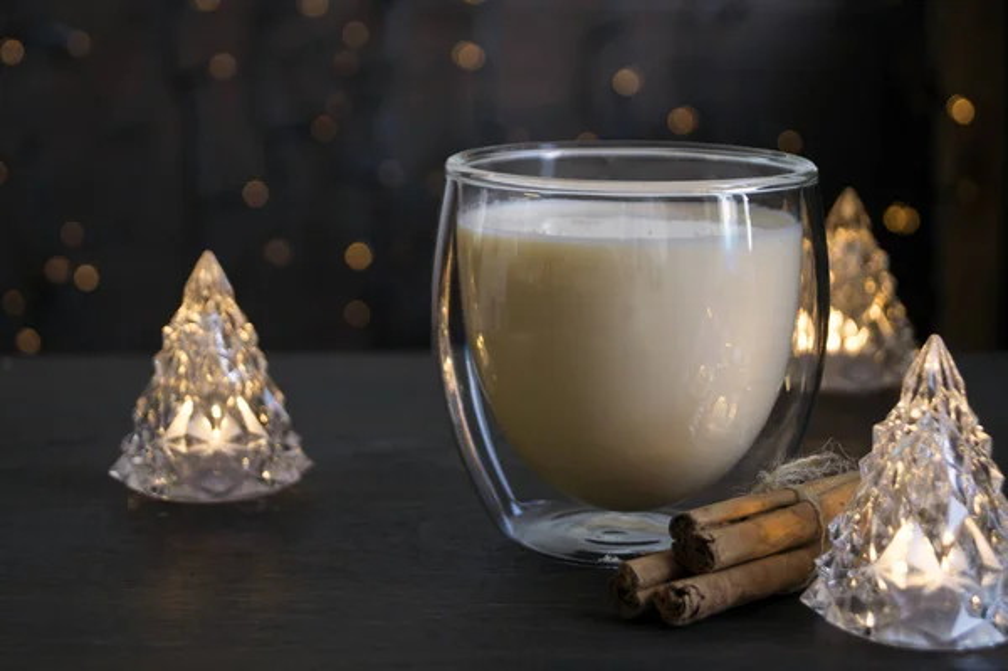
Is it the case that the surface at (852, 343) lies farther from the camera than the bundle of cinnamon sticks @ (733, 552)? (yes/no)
yes
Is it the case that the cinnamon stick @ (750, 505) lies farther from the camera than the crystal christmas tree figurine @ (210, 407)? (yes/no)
no
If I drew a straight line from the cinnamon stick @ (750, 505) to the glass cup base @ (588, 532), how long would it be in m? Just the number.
0.053
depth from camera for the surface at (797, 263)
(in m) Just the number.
0.545
